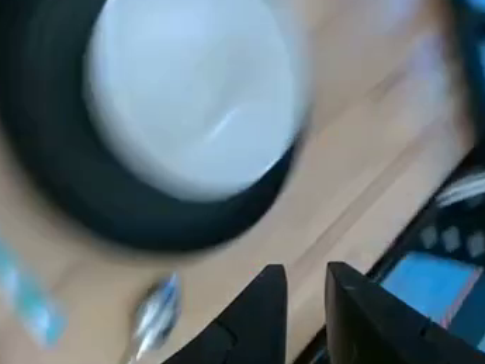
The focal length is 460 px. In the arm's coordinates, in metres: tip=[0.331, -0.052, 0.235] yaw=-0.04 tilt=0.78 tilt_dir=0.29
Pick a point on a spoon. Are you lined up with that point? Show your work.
Spoon: pixel (156, 315)
Going straight down, the gripper lands at: (6, 201)
Gap right in the image ≈ 0.102 m
Gap up in the image ≈ -0.099 m
Image right, in the arm's axes = (cos(yaw), sin(yaw)) = (cos(-0.04), sin(-0.04)) = (0.999, -0.040)
Image up, in the arm's axes = (-sin(yaw), cos(yaw)) = (0.040, 0.999)
Move = gap right * image right + gap up * image up = 0.102 * (0.999, -0.040) + (-0.099) * (0.040, 0.999) = (0.098, -0.103) m
New position = tip + move = (0.331, -0.052) + (0.098, -0.103) = (0.429, -0.155) m
Distance to move = sqrt(0.098^2 + (-0.103)^2) = 0.142 m
Lined up (within 0.02 m)? 0.142 >= 0.02, so no
